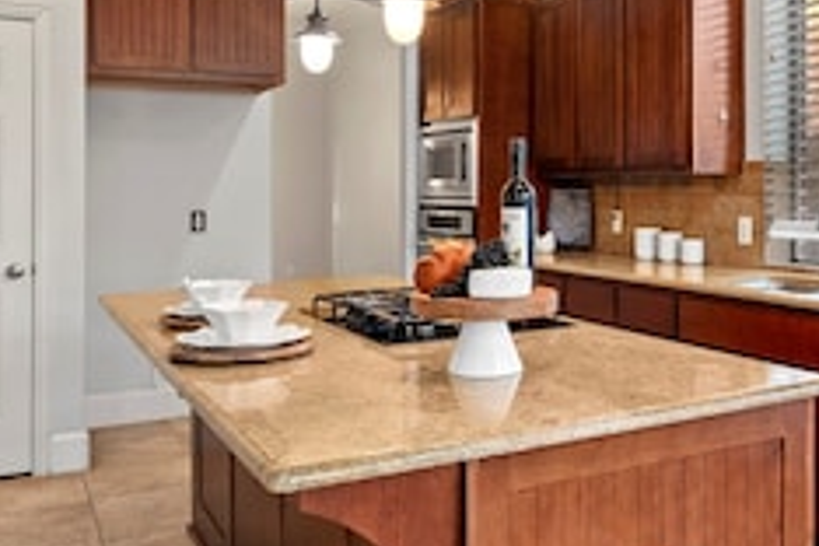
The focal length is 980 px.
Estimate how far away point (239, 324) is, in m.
2.084
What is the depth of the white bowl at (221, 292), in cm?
246.4
